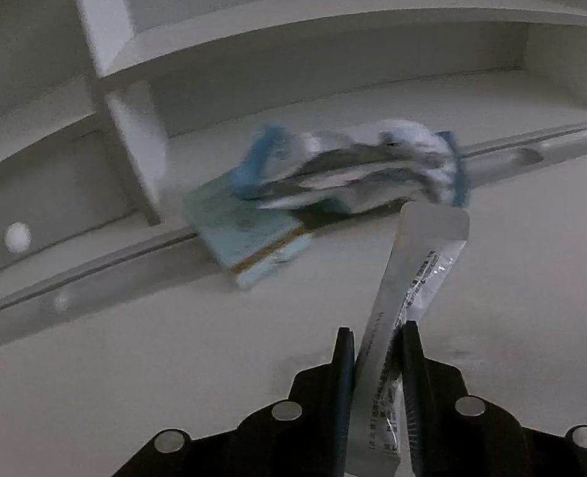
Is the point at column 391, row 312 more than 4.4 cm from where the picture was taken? yes
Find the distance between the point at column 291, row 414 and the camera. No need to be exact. roughly 8 cm
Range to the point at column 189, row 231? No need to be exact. roughly 28 cm
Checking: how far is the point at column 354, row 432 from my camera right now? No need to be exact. roughly 10 cm
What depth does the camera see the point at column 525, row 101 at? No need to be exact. roughly 36 cm
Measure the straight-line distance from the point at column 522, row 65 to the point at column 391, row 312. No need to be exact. roughly 50 cm
